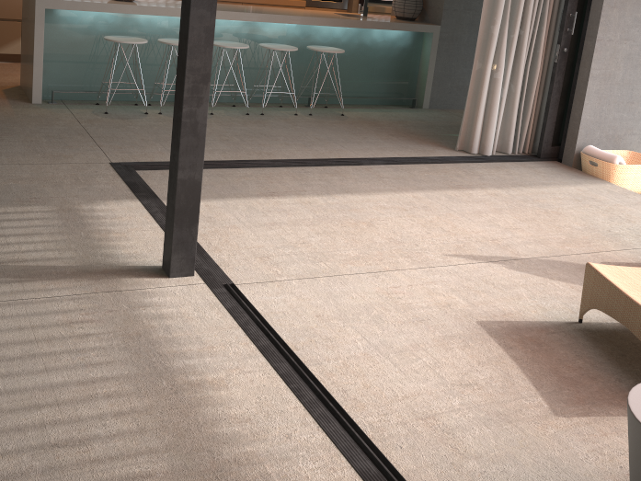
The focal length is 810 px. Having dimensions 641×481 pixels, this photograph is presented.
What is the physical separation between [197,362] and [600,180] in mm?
4534

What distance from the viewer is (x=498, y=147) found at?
7.09 m

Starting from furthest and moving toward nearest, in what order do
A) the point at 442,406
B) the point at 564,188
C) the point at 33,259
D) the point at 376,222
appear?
1. the point at 564,188
2. the point at 376,222
3. the point at 33,259
4. the point at 442,406

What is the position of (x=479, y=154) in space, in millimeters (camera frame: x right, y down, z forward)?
(1352, -728, 6918)

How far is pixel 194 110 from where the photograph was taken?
356 centimetres

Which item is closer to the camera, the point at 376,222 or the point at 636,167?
the point at 376,222

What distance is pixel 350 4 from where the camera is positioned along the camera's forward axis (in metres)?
10.0

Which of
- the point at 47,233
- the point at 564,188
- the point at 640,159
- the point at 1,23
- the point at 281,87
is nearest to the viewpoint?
the point at 47,233

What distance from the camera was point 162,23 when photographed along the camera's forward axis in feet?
23.7

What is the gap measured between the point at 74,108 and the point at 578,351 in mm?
4786

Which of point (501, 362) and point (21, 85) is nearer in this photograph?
point (501, 362)

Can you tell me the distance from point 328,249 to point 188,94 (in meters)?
1.32

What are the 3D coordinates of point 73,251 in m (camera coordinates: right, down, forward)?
(-1.21, 0.05, 3.97)

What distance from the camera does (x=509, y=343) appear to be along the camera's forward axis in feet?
12.0

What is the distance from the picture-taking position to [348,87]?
836 cm

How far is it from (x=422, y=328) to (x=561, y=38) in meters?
3.97

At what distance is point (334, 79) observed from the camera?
826 cm

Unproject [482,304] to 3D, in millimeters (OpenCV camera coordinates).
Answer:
(778, 304, 4012)

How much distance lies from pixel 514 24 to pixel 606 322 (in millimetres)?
3423

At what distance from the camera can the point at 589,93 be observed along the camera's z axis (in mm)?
6758

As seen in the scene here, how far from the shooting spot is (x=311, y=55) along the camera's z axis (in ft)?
26.4

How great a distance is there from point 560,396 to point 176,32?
528 centimetres

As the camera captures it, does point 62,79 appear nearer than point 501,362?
No
